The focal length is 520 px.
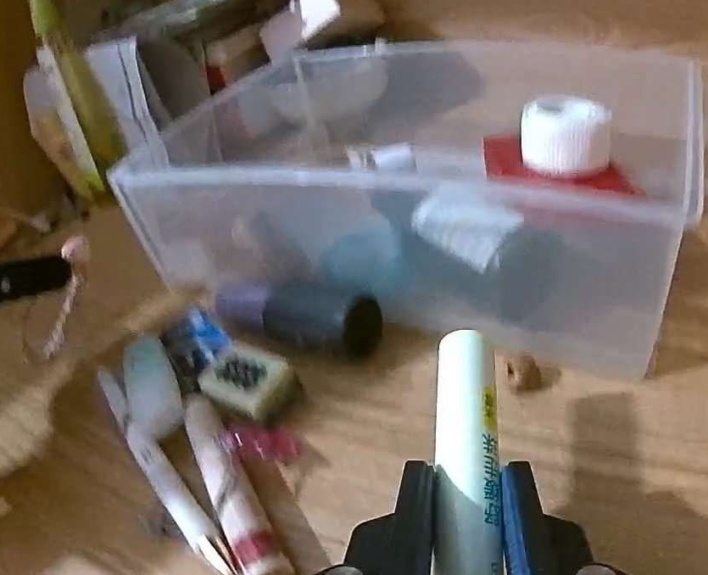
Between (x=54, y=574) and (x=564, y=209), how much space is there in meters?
0.230

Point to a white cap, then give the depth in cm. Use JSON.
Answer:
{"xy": [565, 144], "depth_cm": 20.3}

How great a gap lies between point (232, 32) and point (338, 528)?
36.5cm

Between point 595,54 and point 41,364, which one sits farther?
point 41,364

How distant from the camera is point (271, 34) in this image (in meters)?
0.376

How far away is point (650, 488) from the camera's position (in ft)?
0.434

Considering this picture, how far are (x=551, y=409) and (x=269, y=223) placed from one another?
130 mm

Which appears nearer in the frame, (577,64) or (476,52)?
(577,64)

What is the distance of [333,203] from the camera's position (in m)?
0.184

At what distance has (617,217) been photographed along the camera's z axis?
0.126 m

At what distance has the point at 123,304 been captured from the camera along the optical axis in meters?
0.301

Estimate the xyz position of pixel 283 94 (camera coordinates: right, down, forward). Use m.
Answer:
(-0.051, -0.129, 0.336)

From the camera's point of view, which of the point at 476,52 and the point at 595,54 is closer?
the point at 595,54

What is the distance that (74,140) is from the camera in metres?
0.403

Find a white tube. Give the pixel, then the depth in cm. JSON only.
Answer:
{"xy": [467, 456], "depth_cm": 11.2}

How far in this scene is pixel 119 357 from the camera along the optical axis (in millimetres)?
260

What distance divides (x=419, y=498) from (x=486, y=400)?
0.034 meters

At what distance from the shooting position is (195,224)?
9.47 inches

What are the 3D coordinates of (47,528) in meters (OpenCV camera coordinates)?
(-0.141, 0.097, 0.186)
